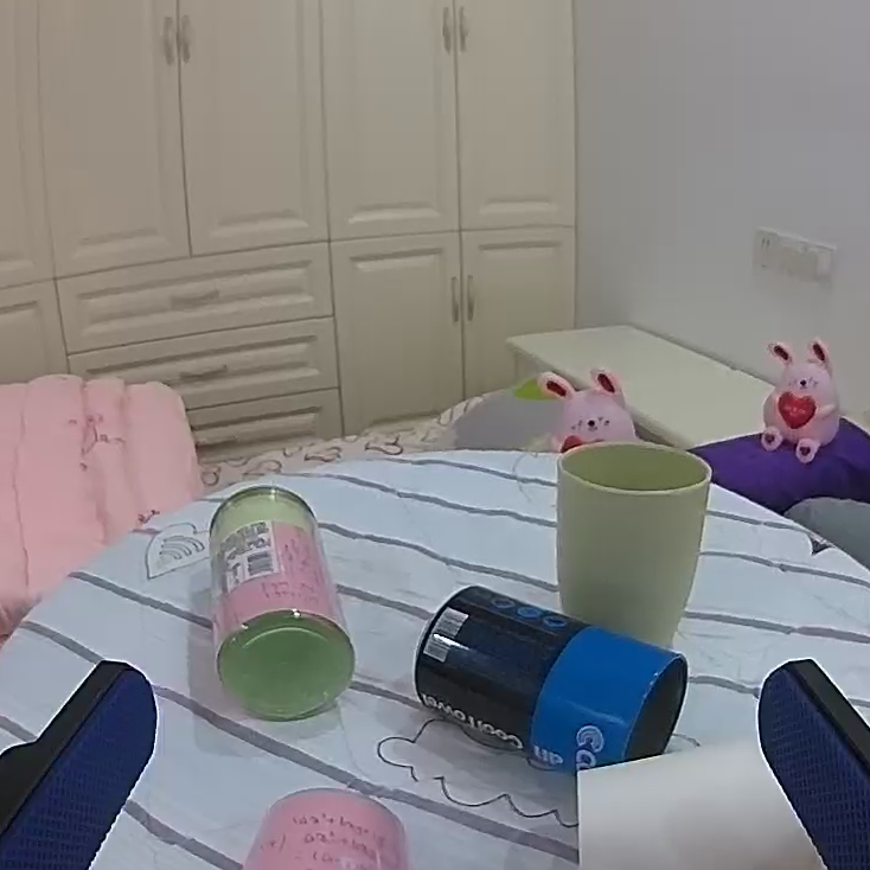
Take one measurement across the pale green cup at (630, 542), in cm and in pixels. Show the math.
Physical size ≈ 7.2 cm
Endpoints: (557, 534), (699, 550)
Size in the image = √((699 − 557)² + (550 − 534)²) = 143 px
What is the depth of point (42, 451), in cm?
110.1
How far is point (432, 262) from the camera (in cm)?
213.4
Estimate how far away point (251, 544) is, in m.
0.370
